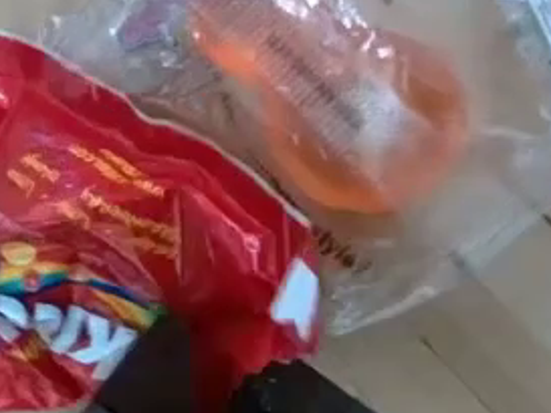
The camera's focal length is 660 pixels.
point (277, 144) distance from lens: 0.098 meters
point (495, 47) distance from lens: 0.090 meters
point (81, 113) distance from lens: 0.099 meters
